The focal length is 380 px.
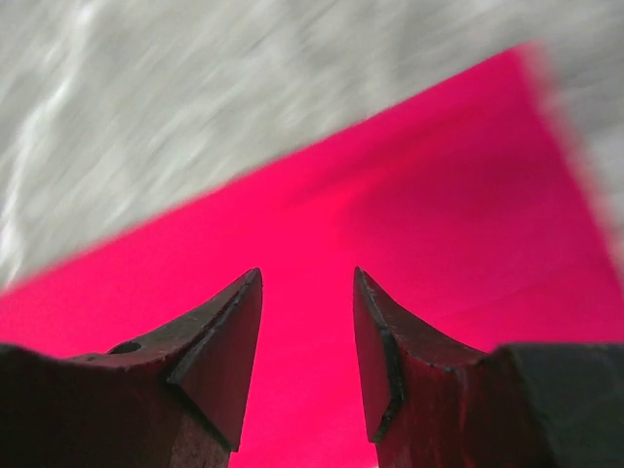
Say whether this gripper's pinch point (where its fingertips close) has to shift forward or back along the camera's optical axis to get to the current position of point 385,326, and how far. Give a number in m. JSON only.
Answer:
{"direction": "back", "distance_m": 0.059}

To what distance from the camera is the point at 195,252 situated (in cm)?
22.7

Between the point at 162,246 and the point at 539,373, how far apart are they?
8.87 inches

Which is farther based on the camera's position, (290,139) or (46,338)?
(46,338)

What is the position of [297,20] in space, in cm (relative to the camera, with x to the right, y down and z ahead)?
(-1.2, -11.2, 20.1)

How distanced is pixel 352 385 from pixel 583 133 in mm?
196

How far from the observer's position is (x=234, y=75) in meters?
0.208

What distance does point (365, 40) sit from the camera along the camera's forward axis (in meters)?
0.202

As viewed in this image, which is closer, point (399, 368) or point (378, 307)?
point (399, 368)

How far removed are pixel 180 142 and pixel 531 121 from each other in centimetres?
19.4

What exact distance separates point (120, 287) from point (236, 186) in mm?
96

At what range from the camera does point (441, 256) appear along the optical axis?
0.720 ft

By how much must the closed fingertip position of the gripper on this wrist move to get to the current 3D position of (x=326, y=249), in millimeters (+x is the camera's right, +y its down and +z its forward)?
(9, -9, 74)

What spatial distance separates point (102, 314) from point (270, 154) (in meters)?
0.145

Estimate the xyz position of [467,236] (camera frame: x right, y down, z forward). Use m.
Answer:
(0.084, 0.003, 0.217)

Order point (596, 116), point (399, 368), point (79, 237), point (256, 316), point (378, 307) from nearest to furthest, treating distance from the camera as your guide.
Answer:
point (399, 368)
point (378, 307)
point (256, 316)
point (596, 116)
point (79, 237)

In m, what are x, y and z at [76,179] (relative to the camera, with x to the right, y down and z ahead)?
(-0.142, -0.030, 0.222)

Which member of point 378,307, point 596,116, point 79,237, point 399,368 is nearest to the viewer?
point 399,368

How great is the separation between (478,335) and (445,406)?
7.90 inches

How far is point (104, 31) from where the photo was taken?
0.676 feet

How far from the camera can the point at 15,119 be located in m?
0.217

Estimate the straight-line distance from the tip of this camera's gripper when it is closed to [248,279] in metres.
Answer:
0.025

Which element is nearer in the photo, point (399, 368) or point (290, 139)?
point (399, 368)

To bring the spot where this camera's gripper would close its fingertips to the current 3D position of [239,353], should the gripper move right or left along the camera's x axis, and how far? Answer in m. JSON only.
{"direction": "left", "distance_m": 0.018}

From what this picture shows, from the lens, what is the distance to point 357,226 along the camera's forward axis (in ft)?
0.720

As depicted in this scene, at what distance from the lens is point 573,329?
0.226 m

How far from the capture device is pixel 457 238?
21.7cm
